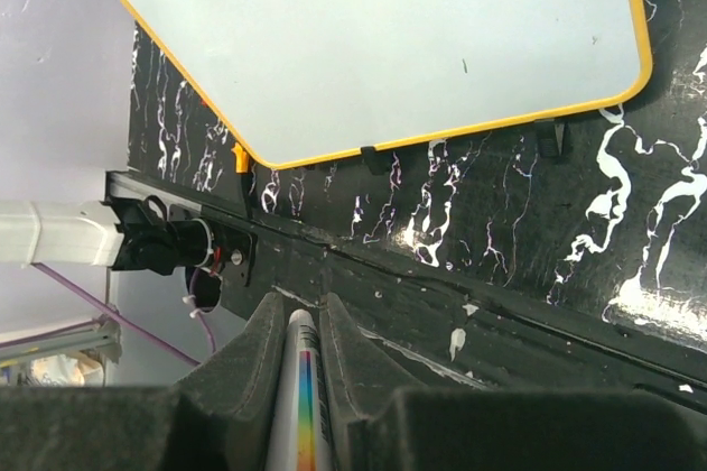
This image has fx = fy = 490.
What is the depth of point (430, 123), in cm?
38.2
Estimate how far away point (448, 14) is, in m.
0.31
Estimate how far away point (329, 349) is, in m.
0.10
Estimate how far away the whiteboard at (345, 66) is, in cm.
37.4
